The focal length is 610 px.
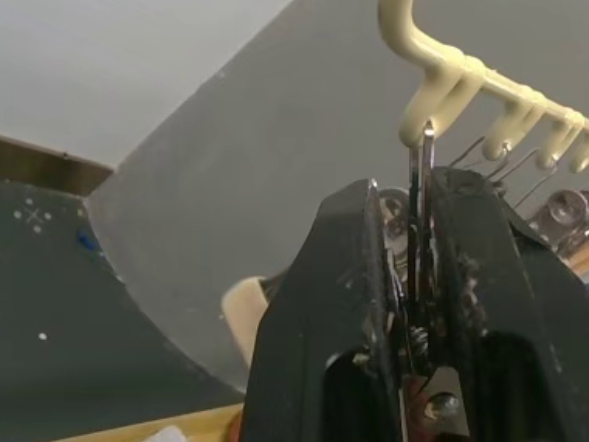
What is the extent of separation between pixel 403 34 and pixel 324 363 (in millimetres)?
47

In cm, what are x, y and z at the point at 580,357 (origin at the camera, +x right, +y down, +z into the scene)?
(3.0, 1.4, 6.2)

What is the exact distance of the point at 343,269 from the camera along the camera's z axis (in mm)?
74

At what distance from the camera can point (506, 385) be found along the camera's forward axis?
0.062 meters

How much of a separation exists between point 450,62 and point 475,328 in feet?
0.146

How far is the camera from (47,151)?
1.148 meters

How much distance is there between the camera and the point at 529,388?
0.200ft

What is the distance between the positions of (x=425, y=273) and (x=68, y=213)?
1.243 meters

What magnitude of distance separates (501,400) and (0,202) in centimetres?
119.5

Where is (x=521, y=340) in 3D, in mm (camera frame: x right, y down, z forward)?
(23, 12, 61)

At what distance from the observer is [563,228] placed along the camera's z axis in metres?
0.121

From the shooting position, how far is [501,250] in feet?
0.232

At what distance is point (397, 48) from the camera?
0.087 meters

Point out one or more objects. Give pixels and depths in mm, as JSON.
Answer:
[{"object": "small grey metal clip", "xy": [419, 196], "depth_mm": 87}]

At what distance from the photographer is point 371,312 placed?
67 millimetres
